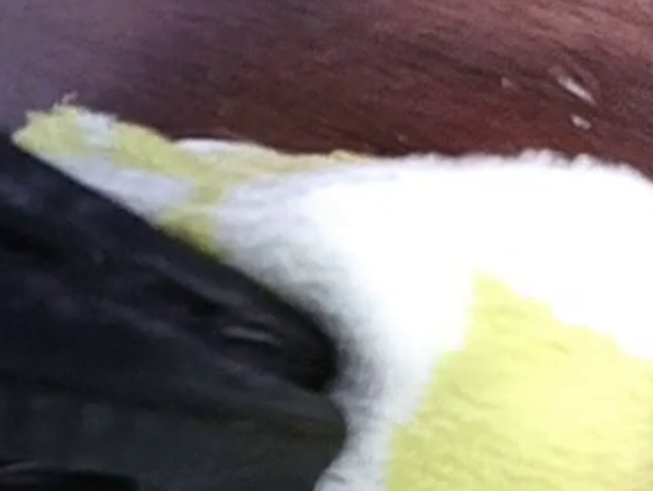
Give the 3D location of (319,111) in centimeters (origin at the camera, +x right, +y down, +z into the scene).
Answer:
(-0.1, -1.6, 9.1)

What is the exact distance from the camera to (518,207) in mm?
74

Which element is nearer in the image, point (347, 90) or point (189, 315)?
point (189, 315)

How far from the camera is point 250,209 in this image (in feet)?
0.24

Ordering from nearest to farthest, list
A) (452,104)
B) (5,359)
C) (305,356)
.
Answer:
(5,359) → (305,356) → (452,104)

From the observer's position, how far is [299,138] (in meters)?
0.09

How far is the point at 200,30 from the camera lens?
0.10 metres

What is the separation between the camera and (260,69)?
94 millimetres

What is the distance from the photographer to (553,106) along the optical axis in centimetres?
8.1

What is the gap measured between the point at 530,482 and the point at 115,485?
0.04 meters

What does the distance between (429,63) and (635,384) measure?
4.1 cm

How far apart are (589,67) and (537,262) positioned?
0.079 feet

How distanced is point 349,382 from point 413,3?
45 millimetres

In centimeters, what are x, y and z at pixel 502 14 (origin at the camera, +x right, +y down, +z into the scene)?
(2.0, -2.6, 8.3)

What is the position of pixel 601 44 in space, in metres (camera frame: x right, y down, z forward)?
(0.030, -0.022, 0.079)

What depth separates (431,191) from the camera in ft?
0.25

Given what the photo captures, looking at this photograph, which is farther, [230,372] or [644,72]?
[644,72]

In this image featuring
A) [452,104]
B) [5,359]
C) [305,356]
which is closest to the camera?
[5,359]

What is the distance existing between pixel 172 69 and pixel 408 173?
1.50 inches

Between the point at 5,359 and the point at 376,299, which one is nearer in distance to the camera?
the point at 5,359

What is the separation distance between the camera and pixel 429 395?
6.6 centimetres

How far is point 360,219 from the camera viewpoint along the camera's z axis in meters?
0.07
